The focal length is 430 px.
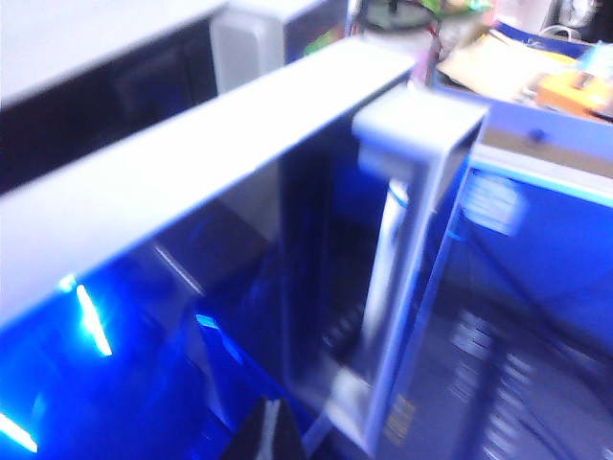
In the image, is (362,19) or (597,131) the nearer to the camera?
(597,131)

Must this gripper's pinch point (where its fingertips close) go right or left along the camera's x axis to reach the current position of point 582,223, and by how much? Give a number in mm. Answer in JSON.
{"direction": "right", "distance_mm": 361}

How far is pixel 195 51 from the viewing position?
0.197 metres

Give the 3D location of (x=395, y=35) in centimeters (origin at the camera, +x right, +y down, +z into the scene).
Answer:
(12.8, -31.2, 69.8)

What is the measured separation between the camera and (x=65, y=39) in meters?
0.165

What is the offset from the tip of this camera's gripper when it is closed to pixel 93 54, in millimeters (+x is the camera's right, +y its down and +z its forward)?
(-71, -102, 63)

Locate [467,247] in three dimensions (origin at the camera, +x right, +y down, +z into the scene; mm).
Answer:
(241, 26, 685)

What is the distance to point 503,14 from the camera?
84.8 centimetres

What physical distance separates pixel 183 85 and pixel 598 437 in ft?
2.121

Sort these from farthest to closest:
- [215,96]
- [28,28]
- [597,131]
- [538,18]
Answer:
1. [538,18]
2. [597,131]
3. [215,96]
4. [28,28]

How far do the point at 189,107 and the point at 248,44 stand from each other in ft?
0.134

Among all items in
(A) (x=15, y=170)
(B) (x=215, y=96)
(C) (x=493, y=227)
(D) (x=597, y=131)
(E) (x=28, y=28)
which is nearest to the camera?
(A) (x=15, y=170)

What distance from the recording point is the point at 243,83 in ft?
0.707

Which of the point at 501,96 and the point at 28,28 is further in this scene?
the point at 501,96

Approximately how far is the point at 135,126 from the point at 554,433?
620mm

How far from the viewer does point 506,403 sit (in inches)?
23.18

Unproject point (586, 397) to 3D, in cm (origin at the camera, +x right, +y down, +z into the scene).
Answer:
(37.2, 22.7, 59.7)

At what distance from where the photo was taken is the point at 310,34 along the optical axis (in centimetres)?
22.1

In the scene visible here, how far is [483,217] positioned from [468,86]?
0.607ft

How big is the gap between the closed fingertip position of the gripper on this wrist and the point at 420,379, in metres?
0.564

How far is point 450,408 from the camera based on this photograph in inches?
22.93

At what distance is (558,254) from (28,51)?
651 mm

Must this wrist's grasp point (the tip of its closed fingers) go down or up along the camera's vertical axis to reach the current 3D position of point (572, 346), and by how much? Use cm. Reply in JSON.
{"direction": "down", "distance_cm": 13.5}

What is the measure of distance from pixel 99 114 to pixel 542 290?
0.677 metres

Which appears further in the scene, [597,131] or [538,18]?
[538,18]

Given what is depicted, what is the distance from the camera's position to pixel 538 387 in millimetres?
606

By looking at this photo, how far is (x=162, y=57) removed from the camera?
179mm
